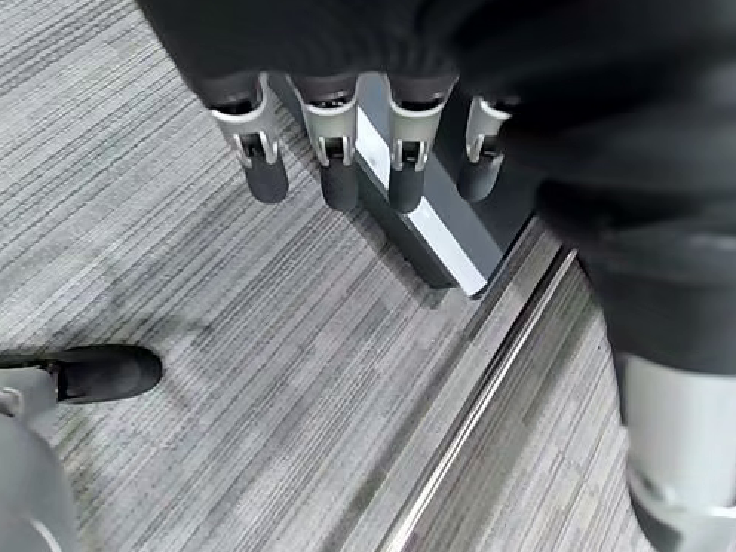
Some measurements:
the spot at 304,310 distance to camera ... 71.2 centimeters
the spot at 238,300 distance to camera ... 66.3 centimeters
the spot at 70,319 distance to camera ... 56.6 centimeters
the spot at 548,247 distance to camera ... 103.5 centimeters
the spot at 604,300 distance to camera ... 5.8 centimeters
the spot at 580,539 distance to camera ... 102.5 centimeters
